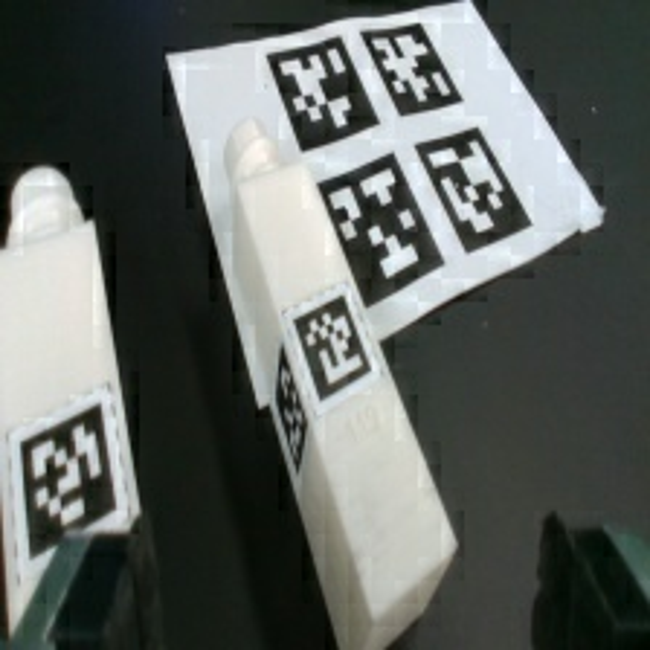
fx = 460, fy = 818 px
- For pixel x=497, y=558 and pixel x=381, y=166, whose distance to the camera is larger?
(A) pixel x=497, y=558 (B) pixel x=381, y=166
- B
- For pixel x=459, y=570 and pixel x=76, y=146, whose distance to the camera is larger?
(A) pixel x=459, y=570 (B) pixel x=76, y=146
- B
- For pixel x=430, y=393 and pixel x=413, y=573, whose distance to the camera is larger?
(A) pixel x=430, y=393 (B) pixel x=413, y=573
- A
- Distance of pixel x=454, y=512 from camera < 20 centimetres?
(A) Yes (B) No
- A
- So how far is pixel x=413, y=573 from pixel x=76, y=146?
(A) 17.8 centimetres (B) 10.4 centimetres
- A
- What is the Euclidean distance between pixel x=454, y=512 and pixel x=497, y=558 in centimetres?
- 1.8 centimetres.
